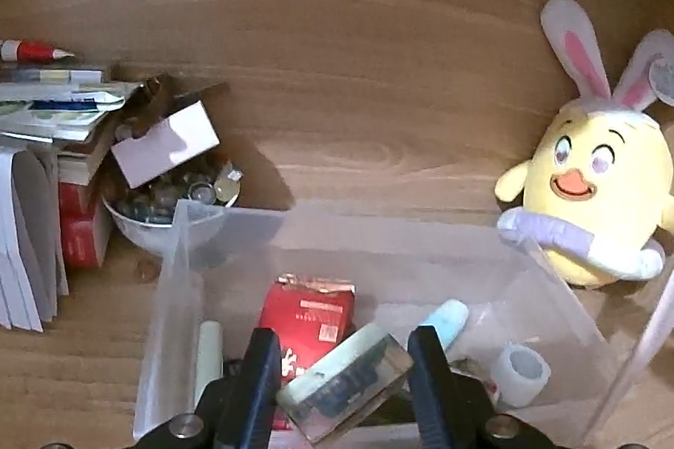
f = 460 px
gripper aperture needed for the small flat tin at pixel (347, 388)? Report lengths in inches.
0.7 inches
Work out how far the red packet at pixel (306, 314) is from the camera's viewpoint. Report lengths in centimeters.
27.8 centimeters
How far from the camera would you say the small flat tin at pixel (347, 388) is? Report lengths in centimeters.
10.3 centimeters
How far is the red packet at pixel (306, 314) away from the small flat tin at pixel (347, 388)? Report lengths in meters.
0.178 meters
